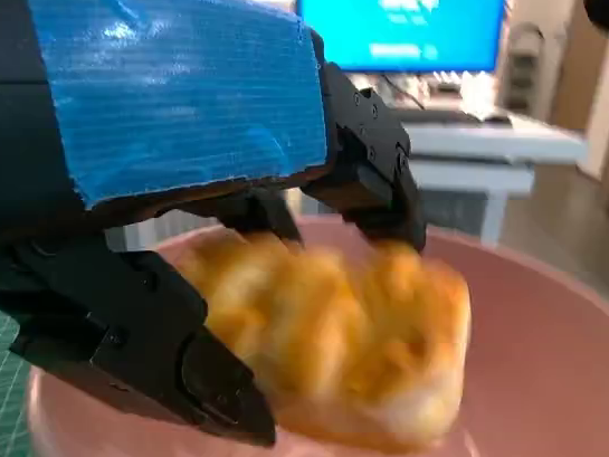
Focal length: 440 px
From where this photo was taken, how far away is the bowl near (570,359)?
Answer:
~18.3 centimeters
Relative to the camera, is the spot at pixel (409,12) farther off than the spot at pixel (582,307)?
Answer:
yes
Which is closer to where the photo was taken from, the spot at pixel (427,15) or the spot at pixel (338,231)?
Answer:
the spot at pixel (338,231)
